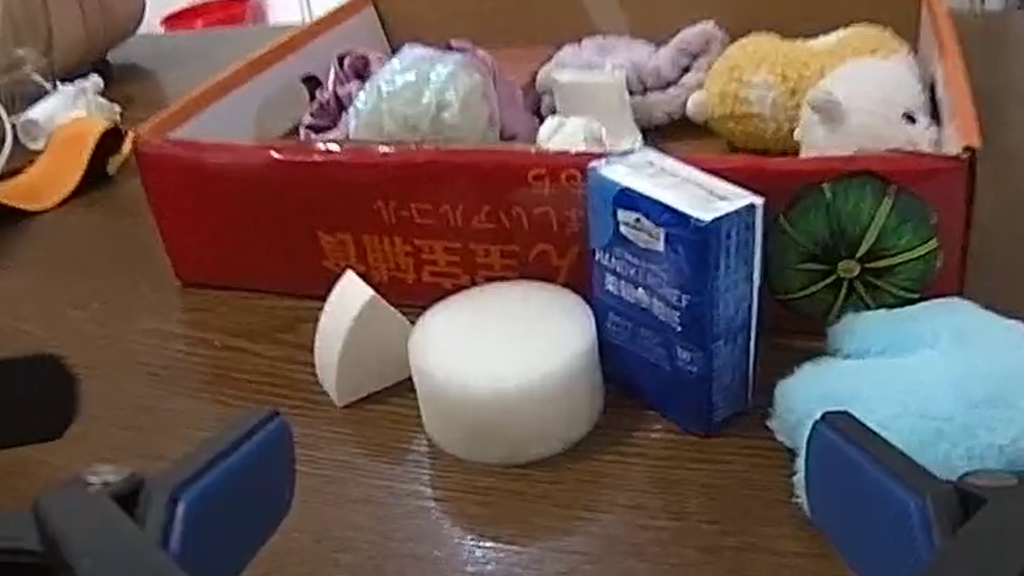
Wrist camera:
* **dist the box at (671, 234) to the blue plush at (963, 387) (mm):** 88
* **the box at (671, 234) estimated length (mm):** 79
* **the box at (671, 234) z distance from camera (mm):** 263
